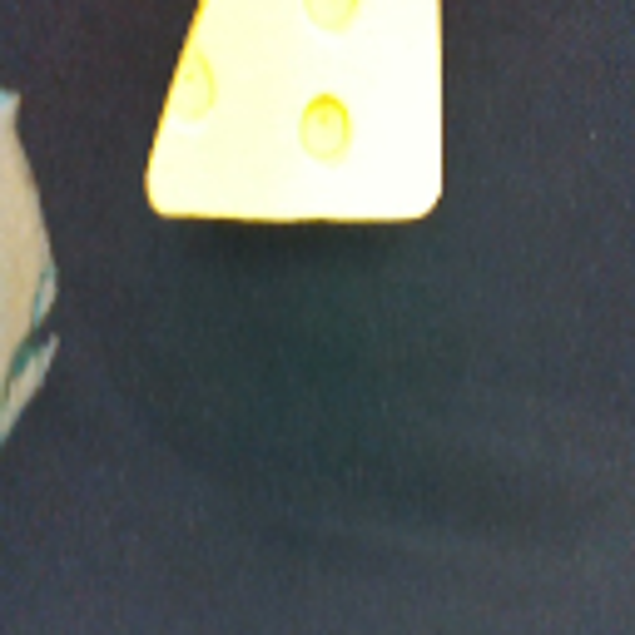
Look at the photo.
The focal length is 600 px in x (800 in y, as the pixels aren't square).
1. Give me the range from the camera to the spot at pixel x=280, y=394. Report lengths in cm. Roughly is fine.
15
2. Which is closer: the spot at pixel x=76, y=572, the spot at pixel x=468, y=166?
spot at pixel x=468, y=166
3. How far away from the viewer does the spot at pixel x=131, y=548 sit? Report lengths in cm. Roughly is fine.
17
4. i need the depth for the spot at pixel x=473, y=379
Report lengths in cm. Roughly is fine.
14
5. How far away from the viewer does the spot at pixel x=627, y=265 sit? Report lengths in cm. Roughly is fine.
13
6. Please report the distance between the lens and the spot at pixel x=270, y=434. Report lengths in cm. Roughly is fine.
15
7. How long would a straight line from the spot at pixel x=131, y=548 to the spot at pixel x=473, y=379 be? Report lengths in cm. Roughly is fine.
10
